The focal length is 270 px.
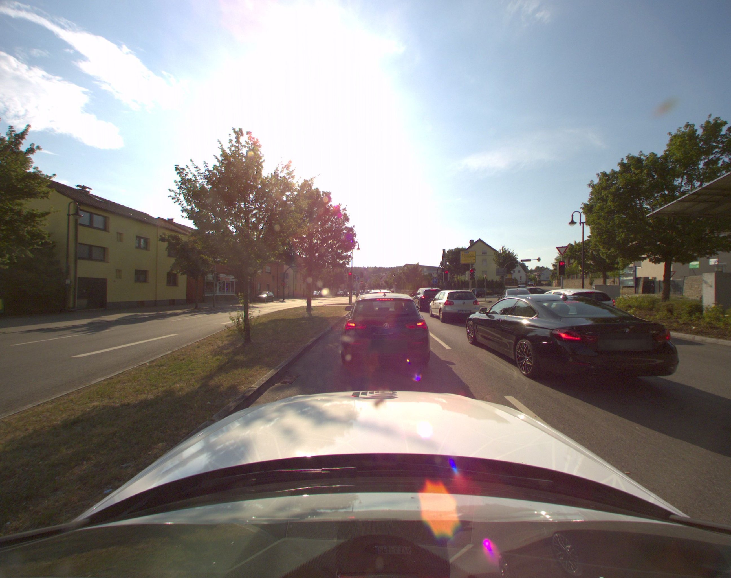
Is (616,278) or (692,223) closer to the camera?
(692,223)

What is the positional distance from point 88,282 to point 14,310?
3.77 metres

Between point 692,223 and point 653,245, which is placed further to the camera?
point 653,245

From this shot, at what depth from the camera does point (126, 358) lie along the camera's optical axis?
632 centimetres

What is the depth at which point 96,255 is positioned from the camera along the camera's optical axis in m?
19.8

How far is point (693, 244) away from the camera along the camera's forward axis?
11532mm

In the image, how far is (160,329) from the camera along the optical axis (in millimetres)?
11145

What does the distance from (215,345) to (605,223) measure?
16812 millimetres

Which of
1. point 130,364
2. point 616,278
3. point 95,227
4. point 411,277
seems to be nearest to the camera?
point 130,364

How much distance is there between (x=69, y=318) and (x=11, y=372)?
14170 millimetres

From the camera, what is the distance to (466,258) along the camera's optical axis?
91.9ft

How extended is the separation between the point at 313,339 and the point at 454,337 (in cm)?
428

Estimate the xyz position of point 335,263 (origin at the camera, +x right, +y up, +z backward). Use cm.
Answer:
(-223, 148, -1724)

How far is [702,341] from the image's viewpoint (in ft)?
24.0

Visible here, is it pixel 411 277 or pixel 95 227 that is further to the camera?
pixel 411 277

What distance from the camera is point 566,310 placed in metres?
5.54

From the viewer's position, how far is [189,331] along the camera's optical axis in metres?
10.5

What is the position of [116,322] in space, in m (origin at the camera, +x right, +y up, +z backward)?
(-12.95, -1.78, -13.97)

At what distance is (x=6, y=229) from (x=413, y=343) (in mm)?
17867

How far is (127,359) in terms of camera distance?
19.9 ft

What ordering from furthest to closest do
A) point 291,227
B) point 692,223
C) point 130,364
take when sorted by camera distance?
point 692,223
point 291,227
point 130,364

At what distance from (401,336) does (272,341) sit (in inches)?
161

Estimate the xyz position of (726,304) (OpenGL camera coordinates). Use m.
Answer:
(12.30, -0.57, -9.46)
